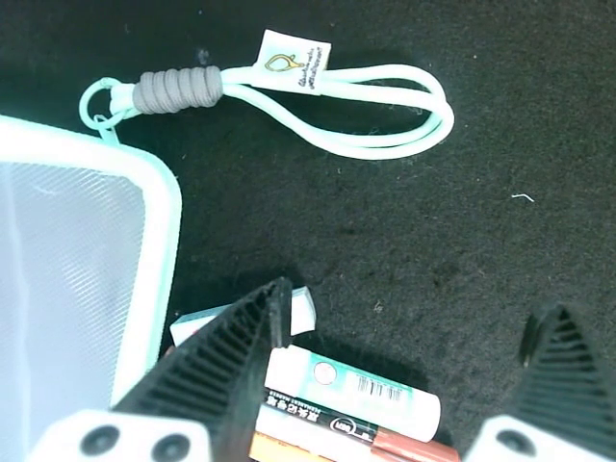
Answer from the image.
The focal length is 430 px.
- Compute the norm of the vector from the stationery at pixel column 357, row 395 to the spot at pixel column 39, row 431.
[a] 228 mm
[b] 153 mm
[c] 103 mm
- [b]
- How far does the spot at pixel column 465, row 205 lie from the point of view of this shot?
[a] 126 mm
[b] 195 mm
[c] 82 mm
- [b]
- How far into the scene is the stationery at pixel column 357, row 395, counting from the camera?
[a] 98 mm
[b] 188 mm
- [b]
- If you measured straight from the spot at pixel column 160, row 207 to the spot at pixel column 465, row 205 with a ruler, what would you get?
[a] 267 mm
[b] 132 mm
- [b]
- What is the depth value of the spot at pixel column 160, row 207?
[a] 86 mm
[b] 179 mm
- [b]
- How far does the spot at pixel column 13, row 85 lie from the point of view of this shot?
[a] 193 mm
[b] 294 mm
- [a]
- Measure the spot at pixel column 13, row 85 to the spot at pixel column 68, row 87, straight line.
[a] 55 mm
[b] 12 mm
[c] 121 mm
[d] 25 mm
- [d]
- Please determine how far apart the spot at pixel column 271, row 53 and the spot at pixel column 90, row 346 are.
[a] 157 mm
[b] 107 mm
[c] 73 mm
- [a]
